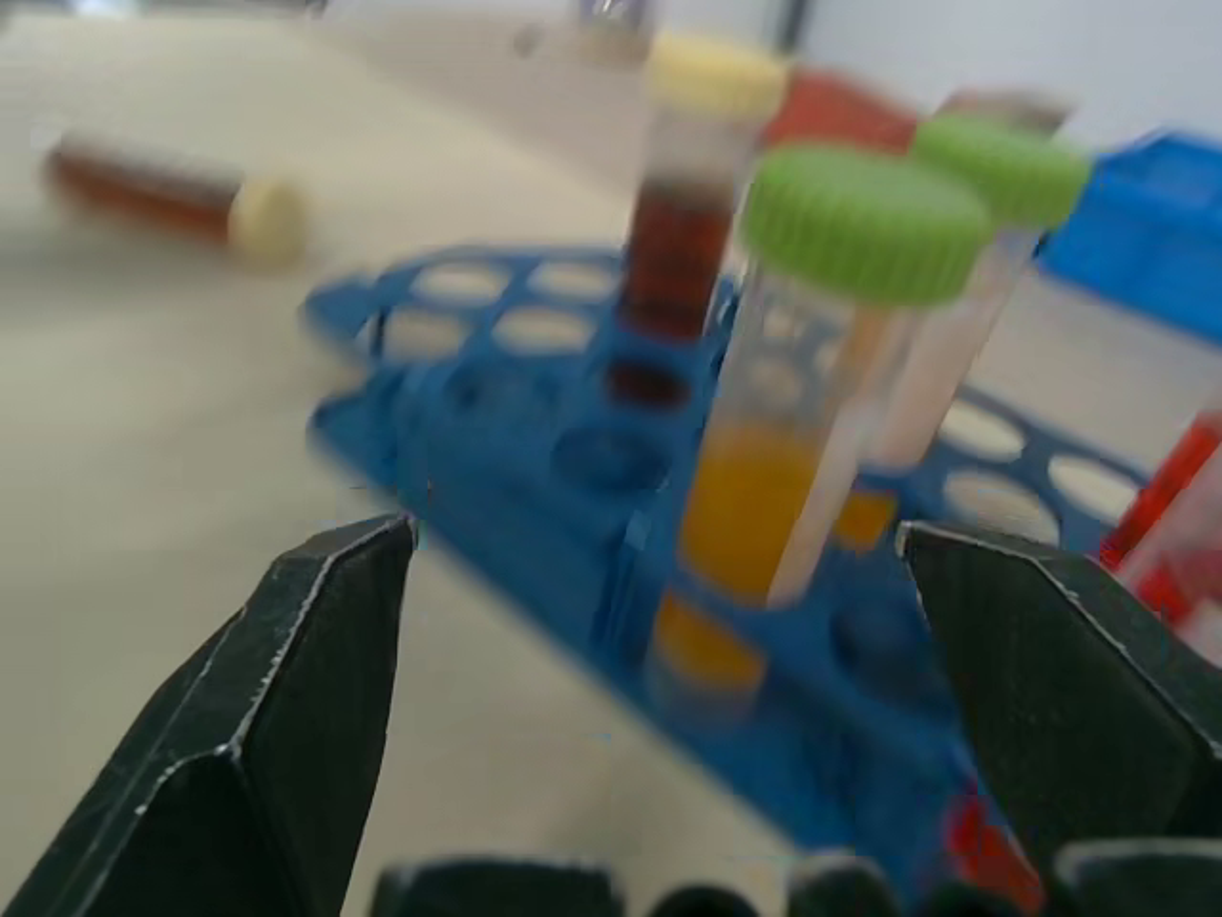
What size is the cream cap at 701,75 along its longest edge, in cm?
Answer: 3.2
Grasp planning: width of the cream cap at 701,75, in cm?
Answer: 1.6
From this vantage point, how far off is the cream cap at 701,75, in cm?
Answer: 16.5
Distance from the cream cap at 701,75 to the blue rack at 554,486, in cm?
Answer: 9.6
